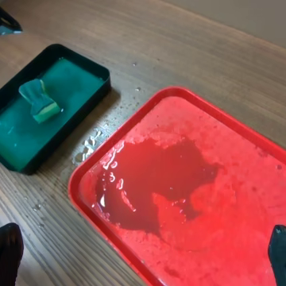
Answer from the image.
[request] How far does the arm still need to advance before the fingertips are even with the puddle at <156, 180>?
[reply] 304 mm more.
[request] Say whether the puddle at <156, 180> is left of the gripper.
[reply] no
